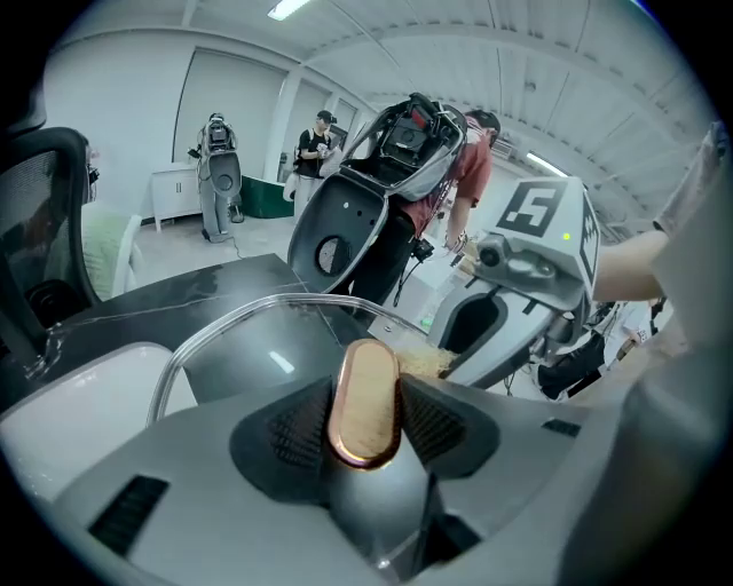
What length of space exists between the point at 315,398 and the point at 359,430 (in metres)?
0.026

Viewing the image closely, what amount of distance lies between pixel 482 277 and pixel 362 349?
127mm

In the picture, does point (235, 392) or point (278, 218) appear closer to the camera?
point (235, 392)

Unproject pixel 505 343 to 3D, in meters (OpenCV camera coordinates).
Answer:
(0.092, 0.035, 0.092)

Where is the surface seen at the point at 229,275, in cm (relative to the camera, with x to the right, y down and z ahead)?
(-19.5, -2.3, 21.2)

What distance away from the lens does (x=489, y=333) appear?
0.345ft

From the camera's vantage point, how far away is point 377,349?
0.106 meters

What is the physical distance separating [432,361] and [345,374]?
0.196ft

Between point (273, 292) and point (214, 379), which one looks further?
point (273, 292)

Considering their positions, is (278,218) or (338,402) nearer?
(338,402)

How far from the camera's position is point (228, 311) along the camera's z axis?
168 mm

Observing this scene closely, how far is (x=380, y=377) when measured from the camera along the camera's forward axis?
0.311 feet

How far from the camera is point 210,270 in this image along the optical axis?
204 millimetres

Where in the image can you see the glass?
[258, 343]

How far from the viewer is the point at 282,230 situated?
2.218 meters

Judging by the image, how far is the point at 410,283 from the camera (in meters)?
0.932

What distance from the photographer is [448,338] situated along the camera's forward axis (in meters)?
0.136
